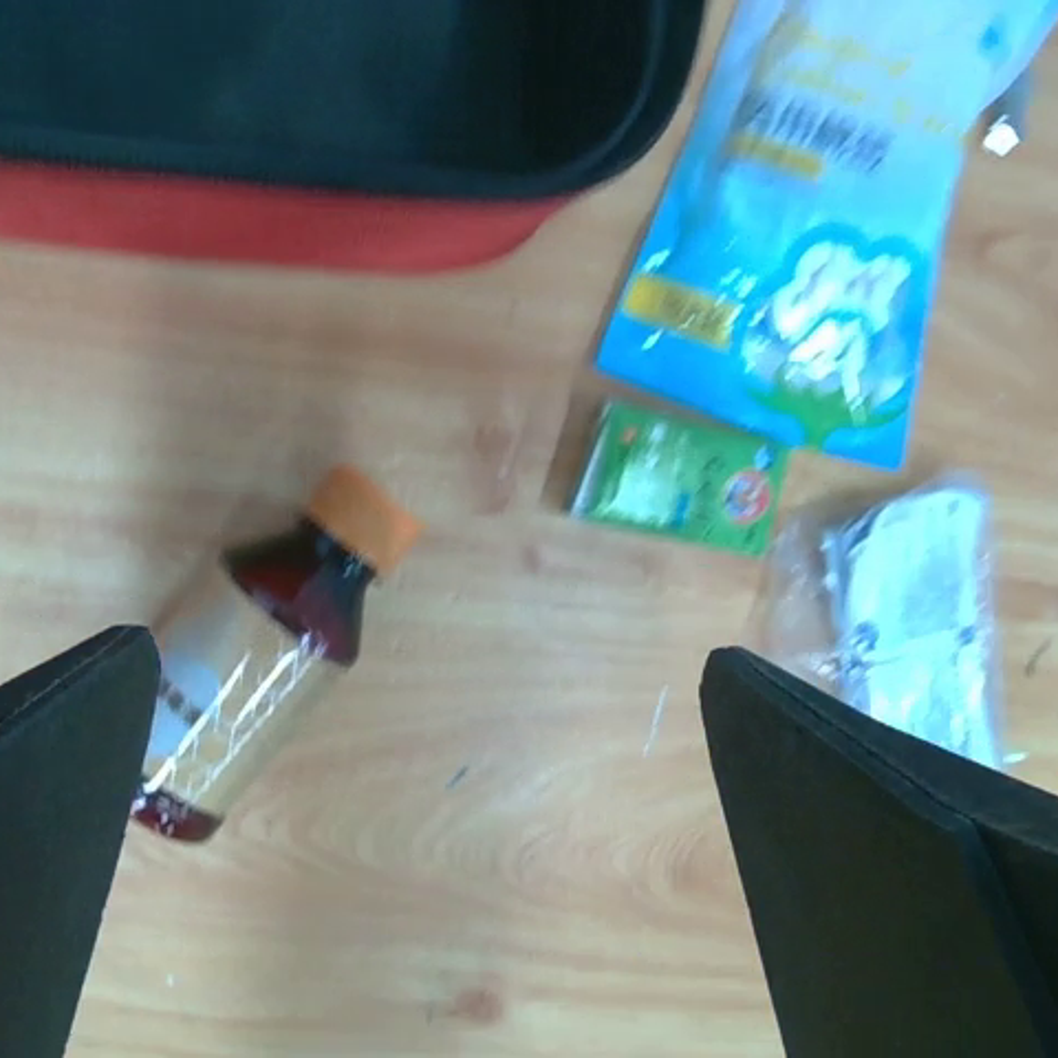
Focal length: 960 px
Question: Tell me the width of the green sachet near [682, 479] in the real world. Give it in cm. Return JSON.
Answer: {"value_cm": 3.2}

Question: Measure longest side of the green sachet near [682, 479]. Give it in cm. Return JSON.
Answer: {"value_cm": 5.7}

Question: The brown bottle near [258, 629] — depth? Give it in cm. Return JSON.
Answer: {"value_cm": 22.9}

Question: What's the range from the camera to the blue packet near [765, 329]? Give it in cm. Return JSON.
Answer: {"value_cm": 27.0}

